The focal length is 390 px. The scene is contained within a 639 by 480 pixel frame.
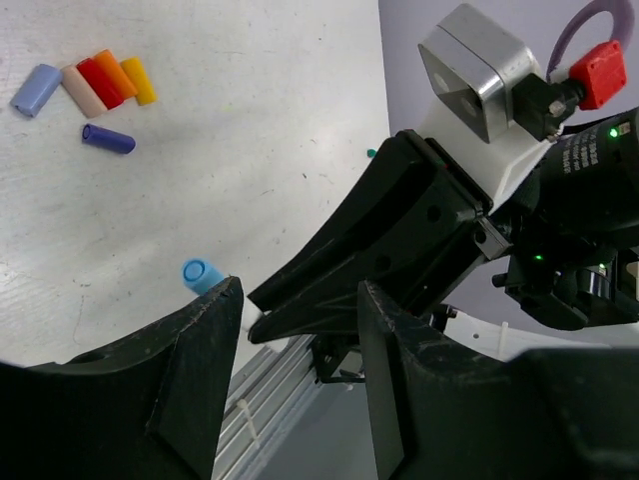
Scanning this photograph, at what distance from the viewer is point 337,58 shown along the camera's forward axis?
508 millimetres

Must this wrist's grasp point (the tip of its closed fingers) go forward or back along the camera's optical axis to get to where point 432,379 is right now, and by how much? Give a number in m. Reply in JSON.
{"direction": "back", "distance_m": 0.094}

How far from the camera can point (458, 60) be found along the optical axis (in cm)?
14.5

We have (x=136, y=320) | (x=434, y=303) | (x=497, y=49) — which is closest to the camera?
(x=497, y=49)

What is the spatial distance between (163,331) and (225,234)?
0.28 metres

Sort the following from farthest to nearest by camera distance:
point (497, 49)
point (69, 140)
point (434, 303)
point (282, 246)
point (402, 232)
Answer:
1. point (282, 246)
2. point (69, 140)
3. point (434, 303)
4. point (402, 232)
5. point (497, 49)

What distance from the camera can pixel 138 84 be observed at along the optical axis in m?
0.27

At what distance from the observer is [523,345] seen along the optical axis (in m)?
0.46

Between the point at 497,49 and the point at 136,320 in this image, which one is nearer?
the point at 497,49

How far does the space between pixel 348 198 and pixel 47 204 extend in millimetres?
183

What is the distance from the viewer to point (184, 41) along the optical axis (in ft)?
1.01

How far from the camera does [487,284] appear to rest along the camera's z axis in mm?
768

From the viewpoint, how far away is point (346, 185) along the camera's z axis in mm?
556

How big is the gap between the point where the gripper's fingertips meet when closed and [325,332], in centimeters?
7.4

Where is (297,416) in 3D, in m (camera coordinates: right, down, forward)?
(-0.019, 0.220, 0.499)

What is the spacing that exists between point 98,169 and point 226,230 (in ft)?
0.42

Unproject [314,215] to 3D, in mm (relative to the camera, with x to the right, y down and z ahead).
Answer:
(2, -35, 490)

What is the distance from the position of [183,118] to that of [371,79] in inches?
14.68

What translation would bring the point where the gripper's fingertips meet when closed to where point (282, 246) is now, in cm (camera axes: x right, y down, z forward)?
(-2.8, -1.4, 29.0)

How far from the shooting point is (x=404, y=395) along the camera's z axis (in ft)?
0.23

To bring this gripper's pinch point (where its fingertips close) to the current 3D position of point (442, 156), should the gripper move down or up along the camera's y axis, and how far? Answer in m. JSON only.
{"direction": "up", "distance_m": 0.059}

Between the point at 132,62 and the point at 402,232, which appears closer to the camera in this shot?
the point at 402,232

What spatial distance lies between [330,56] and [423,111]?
0.832ft

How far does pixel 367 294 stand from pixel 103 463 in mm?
84

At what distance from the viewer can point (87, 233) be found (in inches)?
10.12

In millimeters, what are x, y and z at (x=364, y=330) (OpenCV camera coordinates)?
(17, 27, 123)

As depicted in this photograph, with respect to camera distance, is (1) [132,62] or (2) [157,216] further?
(2) [157,216]
